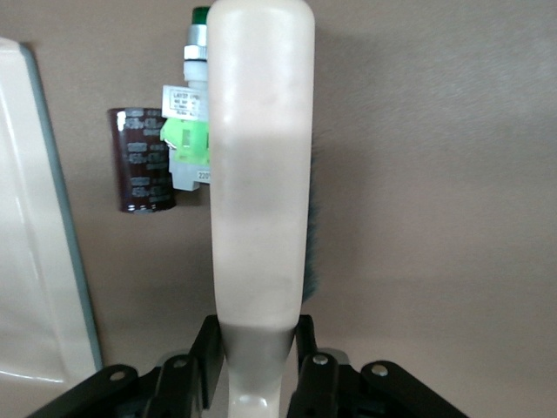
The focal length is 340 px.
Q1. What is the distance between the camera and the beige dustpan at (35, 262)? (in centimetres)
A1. 20.8 centimetres.

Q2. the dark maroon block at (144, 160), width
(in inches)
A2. 1.0 inches.

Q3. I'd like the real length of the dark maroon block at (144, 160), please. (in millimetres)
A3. 50 millimetres.

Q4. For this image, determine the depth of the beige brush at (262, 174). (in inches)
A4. 4.7 inches.

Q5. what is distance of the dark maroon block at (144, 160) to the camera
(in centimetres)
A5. 16.0 centimetres.

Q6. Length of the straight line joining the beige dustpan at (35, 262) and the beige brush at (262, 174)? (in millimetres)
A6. 178 millimetres.

